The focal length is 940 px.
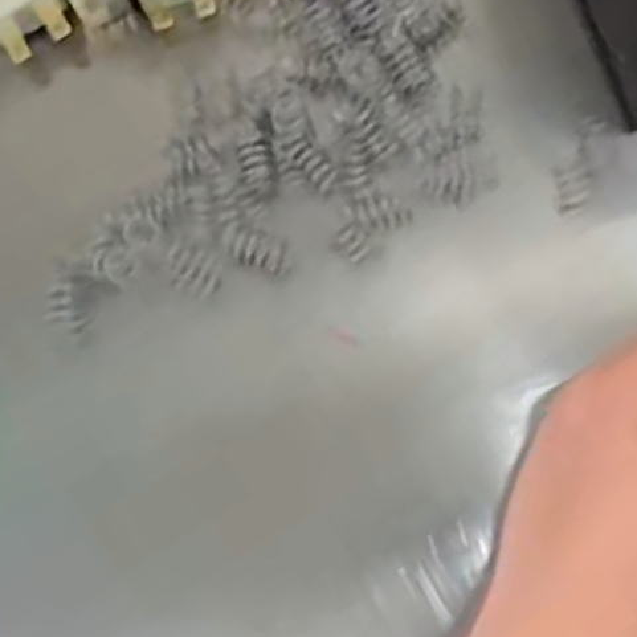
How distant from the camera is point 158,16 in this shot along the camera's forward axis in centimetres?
32.0

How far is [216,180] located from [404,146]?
2.37 inches

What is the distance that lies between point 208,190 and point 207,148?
0.014 metres

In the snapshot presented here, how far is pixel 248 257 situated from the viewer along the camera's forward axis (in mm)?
290

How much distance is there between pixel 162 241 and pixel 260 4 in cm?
9.3

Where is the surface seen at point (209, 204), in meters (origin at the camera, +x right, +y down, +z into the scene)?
(-0.033, -0.035, 0.297)

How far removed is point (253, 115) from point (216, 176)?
23 mm

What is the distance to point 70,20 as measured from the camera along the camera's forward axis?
1.044ft

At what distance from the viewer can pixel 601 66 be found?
0.305 metres

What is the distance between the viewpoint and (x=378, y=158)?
11.74 inches

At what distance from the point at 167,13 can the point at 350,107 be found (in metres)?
0.073

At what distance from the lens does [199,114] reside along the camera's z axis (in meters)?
0.306

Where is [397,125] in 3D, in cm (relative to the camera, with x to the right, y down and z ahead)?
(2.5, -6.2, 29.9)

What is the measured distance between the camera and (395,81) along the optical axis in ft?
0.990

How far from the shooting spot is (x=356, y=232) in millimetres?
288

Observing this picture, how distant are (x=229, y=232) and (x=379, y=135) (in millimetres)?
57

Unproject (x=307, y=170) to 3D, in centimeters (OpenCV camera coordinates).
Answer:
(-0.3, -4.6, 29.5)

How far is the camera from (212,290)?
0.291m
